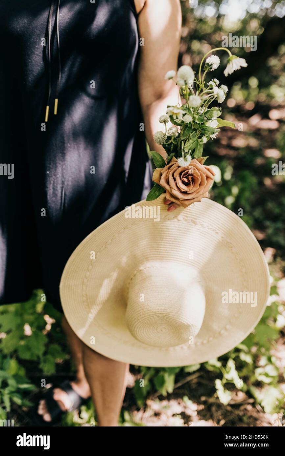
**Question:** Distance of the straw sun hat from the lens?
[A] 339 mm [B] 590 mm [C] 1024 mm [D] 195 mm
**Answer:** [C] 1024 mm

**Question:** What's the range from the camera to the tan rose?
[A] 1945 mm [B] 951 mm
**Answer:** [B] 951 mm

**Question:** is the bouquet of flowers closer than 2000 mm to the camera
[A] No [B] Yes
**Answer:** [B] Yes

**Question:** What depth would a depth sensor at the camera report for the dark sandal?
[A] 969 mm [B] 2317 mm [C] 1498 mm
**Answer:** [C] 1498 mm

